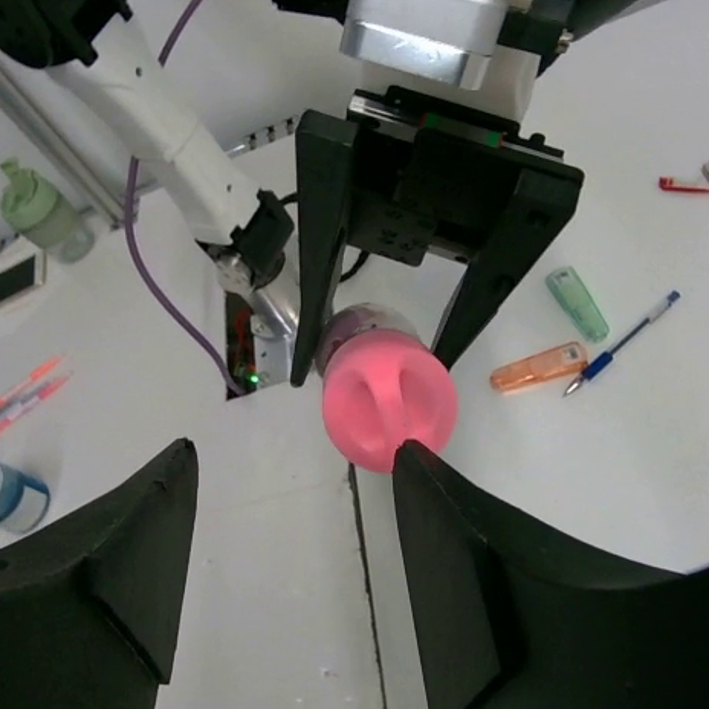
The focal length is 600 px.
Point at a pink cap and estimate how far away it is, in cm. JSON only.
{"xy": [388, 396], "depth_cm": 17.3}
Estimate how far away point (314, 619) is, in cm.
51.6
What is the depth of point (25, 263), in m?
0.957
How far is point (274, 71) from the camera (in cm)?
83.4
